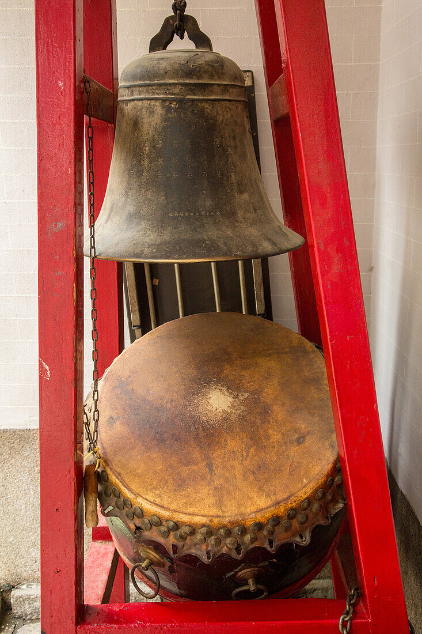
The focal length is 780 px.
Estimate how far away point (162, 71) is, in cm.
171.9
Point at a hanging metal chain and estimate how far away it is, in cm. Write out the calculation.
Pixel: (93, 277)
Edge pixels: (83, 71), (96, 467)
Size in pixels = sqrt((96 - 83)^2 + (467 - 71)^2) = 396 px
Real size: about 90.8 cm
Depth = focal length * real size / size in pixels = 780 * 90.8 / 396 = 178.8 cm
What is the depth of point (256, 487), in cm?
169.4
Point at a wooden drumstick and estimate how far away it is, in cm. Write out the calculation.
Pixel: (90, 496)
Edge pixels: (90, 464), (91, 527)
Size in pixels = sqrt((91 - 90)^2 + (527 - 464)^2) = 63 px
Real size: about 14.0 cm
Depth = focal length * real size / size in pixels = 780 * 14.0 / 63 = 173.3 cm
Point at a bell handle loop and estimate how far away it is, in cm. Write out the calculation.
Pixel: (170, 34)
Edge pixels: (154, 36), (207, 36)
Size in pixels = 207 - 154 = 53 px
Real size: about 12.4 cm
Depth = focal length * real size / size in pixels = 780 * 12.4 / 53 = 182.5 cm
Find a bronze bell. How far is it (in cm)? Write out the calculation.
Pixel: (186, 163)
Edge pixels: (169, 19), (196, 260)
Size in pixels = sqrt((196 - 169)^2 + (260 - 19)^2) = 243 px
Real size: about 54.2 cm
Depth = focal length * real size / size in pixels = 780 * 54.2 / 243 = 174.0 cm
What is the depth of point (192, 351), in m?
2.00
